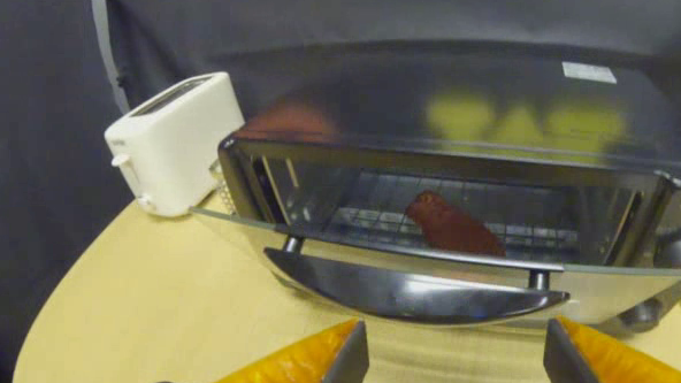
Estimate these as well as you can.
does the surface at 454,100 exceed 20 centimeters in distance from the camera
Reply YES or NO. YES.
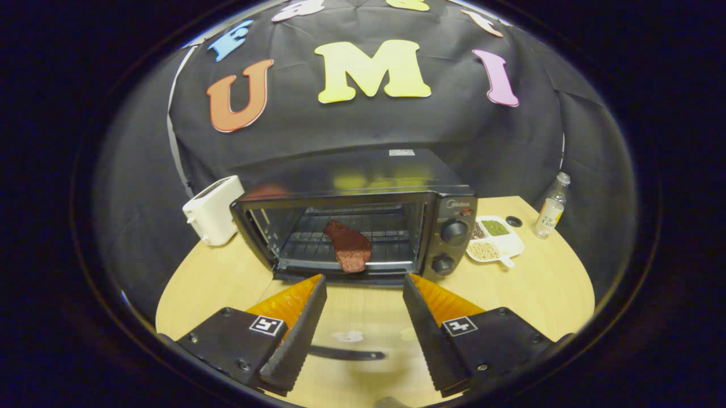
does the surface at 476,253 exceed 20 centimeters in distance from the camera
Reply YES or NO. YES.
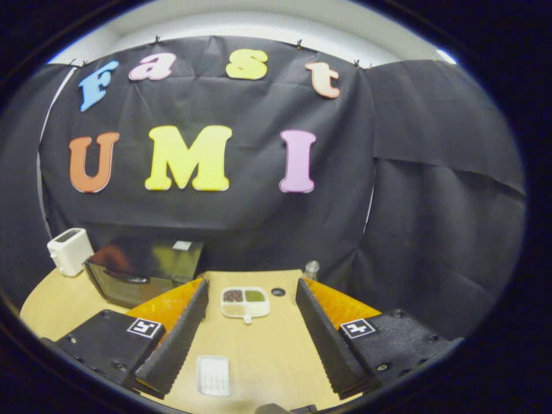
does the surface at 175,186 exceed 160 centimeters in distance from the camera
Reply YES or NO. NO.
